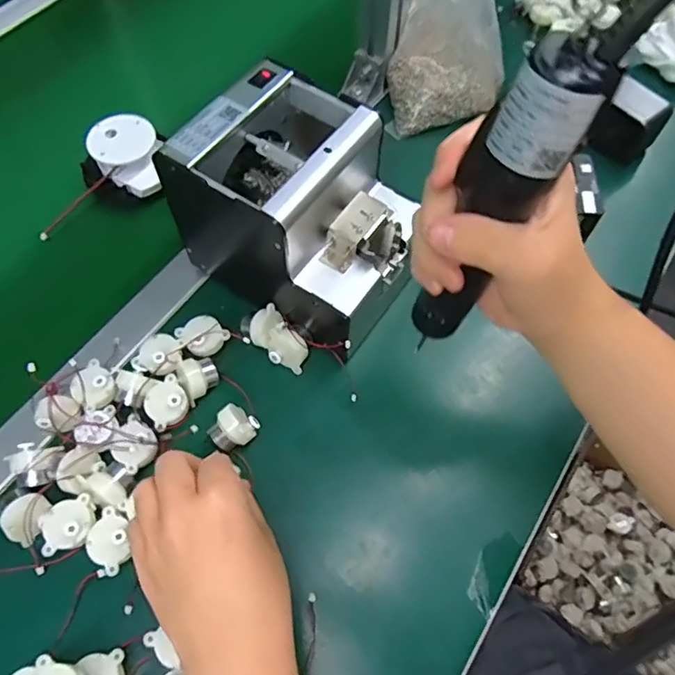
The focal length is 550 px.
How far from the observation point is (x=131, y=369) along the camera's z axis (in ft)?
1.43

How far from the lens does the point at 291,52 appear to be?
0.96 metres

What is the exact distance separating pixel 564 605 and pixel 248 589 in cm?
73.7

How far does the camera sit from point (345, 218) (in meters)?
0.41

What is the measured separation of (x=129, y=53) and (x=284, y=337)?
704 millimetres

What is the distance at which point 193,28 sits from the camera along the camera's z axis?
0.90m

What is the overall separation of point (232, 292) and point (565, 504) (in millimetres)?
725

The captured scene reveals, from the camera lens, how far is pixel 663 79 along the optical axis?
0.63m

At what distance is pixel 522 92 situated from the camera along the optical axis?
0.702 feet

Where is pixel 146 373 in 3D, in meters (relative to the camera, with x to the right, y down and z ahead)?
(-0.154, 0.029, 0.438)

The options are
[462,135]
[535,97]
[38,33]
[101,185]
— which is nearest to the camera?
[535,97]

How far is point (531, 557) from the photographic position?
34.87 inches

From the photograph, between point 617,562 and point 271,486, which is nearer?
point 271,486

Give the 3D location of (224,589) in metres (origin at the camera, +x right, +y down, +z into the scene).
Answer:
(-0.062, 0.137, 0.297)

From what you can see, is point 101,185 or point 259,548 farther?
point 101,185

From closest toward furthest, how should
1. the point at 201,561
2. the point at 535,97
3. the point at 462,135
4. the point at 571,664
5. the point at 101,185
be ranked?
the point at 535,97 → the point at 462,135 → the point at 201,561 → the point at 571,664 → the point at 101,185

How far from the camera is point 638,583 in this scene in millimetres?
862

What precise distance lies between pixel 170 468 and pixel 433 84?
0.46 m

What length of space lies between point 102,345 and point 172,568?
0.22 metres

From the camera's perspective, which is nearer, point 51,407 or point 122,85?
point 51,407

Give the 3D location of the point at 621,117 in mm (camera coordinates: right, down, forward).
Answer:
(283, -218, 542)

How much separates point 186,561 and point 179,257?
0.29 meters

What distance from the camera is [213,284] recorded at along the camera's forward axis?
495 mm
